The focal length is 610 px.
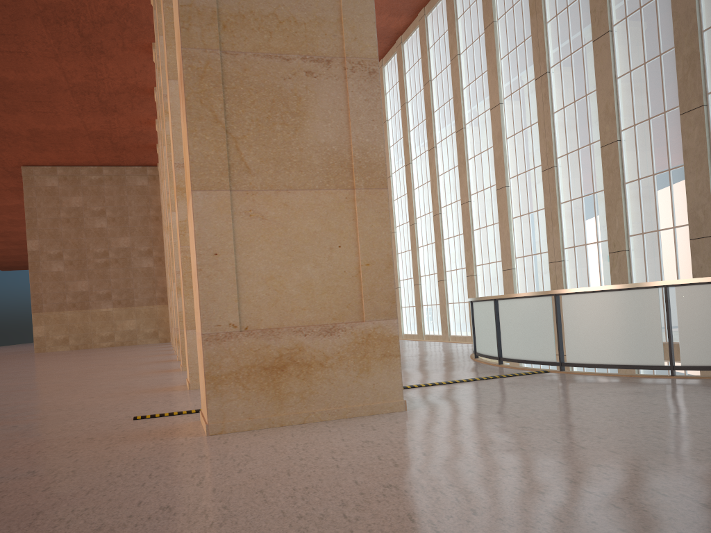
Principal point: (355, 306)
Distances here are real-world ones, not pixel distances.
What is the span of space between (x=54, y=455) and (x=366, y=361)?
4525mm

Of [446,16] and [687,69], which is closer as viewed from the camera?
[687,69]

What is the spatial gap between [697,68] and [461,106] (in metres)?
13.6

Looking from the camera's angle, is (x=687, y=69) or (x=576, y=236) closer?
(x=687, y=69)

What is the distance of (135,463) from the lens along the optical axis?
287 inches

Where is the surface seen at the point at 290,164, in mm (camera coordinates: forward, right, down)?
(9298, -982, -2149)

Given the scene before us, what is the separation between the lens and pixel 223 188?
353 inches

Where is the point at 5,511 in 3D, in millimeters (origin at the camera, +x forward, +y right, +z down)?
(5711, -3249, 1900)

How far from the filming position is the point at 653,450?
20.3 ft

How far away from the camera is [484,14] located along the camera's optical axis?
26.6 meters

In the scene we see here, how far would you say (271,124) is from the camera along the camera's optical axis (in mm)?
9230

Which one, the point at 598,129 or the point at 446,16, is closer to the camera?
the point at 598,129

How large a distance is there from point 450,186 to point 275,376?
2380 centimetres

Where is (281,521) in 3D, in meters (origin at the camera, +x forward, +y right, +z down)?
(4.85, -0.58, 1.70)

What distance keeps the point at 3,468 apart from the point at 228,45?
6.53 meters

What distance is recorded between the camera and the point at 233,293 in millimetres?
8956

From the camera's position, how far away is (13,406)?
14342 mm

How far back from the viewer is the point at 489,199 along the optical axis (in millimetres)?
27557

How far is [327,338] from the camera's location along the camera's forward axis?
9353 millimetres

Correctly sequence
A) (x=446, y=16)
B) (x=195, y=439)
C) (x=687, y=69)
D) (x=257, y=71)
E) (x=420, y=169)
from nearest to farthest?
(x=195, y=439), (x=257, y=71), (x=687, y=69), (x=446, y=16), (x=420, y=169)

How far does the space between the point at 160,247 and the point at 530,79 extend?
4471 centimetres

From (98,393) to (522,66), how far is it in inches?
776

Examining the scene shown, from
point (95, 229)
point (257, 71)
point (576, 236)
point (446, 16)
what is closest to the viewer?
point (257, 71)
